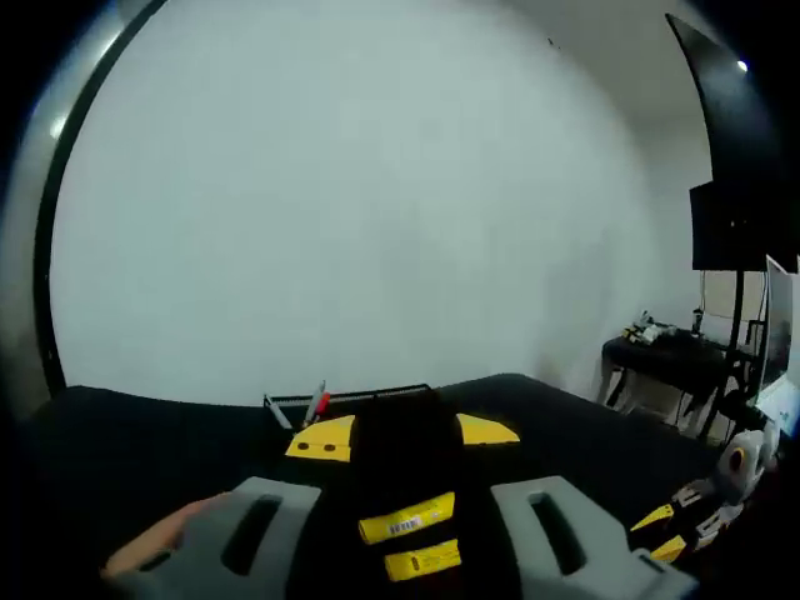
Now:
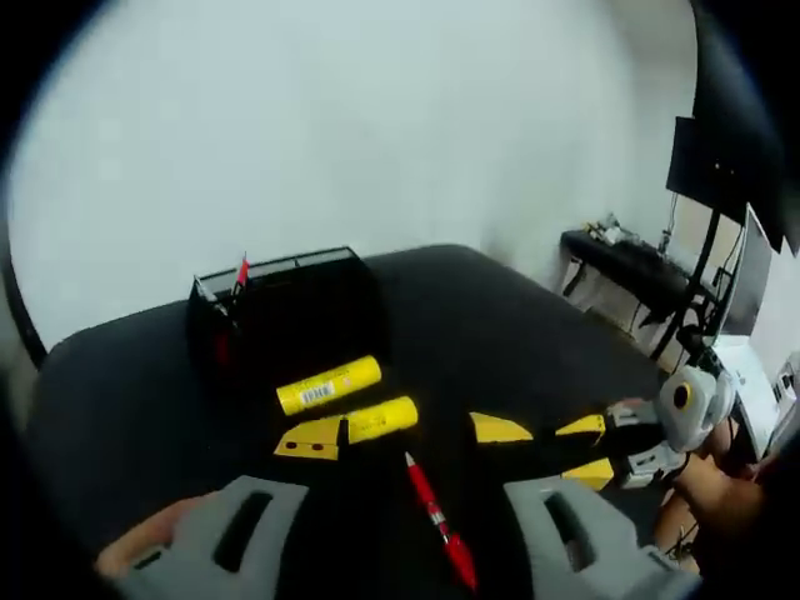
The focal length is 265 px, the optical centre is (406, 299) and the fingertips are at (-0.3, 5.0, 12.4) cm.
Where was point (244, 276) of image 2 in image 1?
[324, 403]
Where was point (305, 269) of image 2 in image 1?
[382, 398]
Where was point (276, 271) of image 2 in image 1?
[355, 400]
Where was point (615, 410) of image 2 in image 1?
[680, 496]
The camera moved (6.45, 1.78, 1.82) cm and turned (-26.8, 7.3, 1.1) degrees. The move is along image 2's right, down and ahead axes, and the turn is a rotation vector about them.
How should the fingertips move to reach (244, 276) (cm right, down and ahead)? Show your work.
Same point in image 1: (324, 403)
Lens distortion: too large to triangulate
Estimated depth ≈ 26.7 cm
Right of the camera ≈ -18.9 cm
Down from the camera ≈ -2.6 cm
Offset = (right, down, depth) - fingertips = (-18.9, -2.6, 26.7) - (-0.3, 5.0, 12.4) = (-18.6, -7.6, 14.3) cm
Between the fingers? no
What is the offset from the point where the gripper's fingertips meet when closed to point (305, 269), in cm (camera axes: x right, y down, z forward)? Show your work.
Same point in image 1: (382, 398)
Lens distortion: too large to triangulate
Estimated depth ≈ 30.4 cm
Right of the camera ≈ -12.2 cm
Down from the camera ≈ -3.7 cm
Offset = (right, down, depth) - fingertips = (-12.2, -3.7, 30.4) - (-0.3, 5.0, 12.4) = (-11.9, -8.7, 18.0) cm
Between the fingers? no
